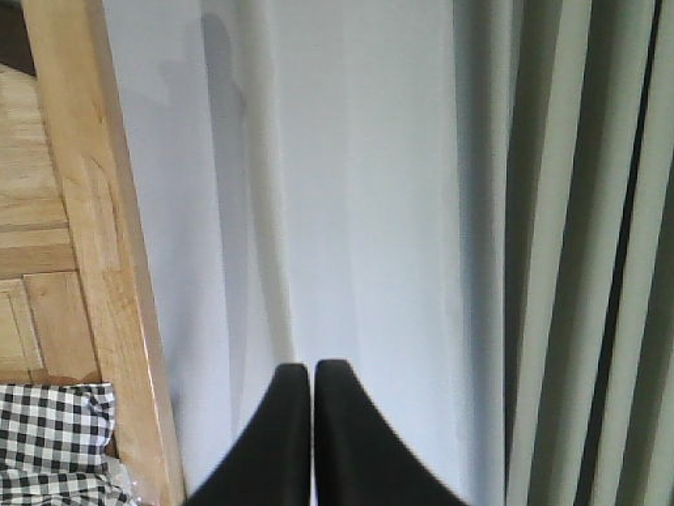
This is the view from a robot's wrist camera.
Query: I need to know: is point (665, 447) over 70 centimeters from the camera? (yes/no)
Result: Yes.
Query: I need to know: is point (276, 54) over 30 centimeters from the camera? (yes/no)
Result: Yes.
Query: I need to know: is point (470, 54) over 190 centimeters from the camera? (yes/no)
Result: No.
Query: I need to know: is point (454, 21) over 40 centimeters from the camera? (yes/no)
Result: Yes.
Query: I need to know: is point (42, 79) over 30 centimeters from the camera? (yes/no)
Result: Yes.
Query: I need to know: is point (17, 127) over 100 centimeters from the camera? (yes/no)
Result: No.
